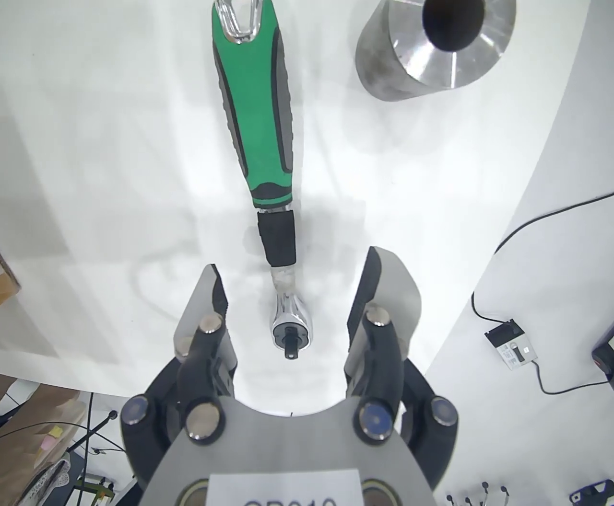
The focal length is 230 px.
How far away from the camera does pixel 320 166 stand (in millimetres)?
128

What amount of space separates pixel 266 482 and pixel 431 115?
0.509ft

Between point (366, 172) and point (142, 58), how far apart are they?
0.128 m

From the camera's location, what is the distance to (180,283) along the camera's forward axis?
17.9cm

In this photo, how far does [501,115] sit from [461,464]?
2.536 meters

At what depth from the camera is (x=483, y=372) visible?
44.15 inches

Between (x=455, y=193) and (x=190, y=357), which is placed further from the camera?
(x=455, y=193)

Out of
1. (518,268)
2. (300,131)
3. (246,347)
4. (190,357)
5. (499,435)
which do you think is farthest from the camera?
(499,435)

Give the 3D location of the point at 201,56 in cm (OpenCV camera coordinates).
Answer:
(-4.6, -9.7, 10.3)

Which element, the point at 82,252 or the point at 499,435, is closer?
the point at 82,252

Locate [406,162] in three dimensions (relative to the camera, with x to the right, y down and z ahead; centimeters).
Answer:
(6.0, -5.2, 12.4)

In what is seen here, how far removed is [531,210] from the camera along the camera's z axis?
667 millimetres

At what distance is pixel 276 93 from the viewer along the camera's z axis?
92mm

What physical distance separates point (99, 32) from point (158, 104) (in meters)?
0.042

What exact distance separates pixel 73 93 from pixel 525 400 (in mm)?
2048

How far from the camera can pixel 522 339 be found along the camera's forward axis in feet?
2.933

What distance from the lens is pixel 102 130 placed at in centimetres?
12.2

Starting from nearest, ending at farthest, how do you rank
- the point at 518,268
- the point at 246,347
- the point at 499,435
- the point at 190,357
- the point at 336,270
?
1. the point at 190,357
2. the point at 336,270
3. the point at 246,347
4. the point at 518,268
5. the point at 499,435

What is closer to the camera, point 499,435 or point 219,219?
point 219,219

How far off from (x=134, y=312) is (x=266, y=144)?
0.611 feet

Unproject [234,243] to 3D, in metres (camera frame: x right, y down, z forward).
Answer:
(-0.044, -0.008, 0.158)

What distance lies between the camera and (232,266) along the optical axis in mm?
168

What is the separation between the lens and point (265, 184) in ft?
0.378
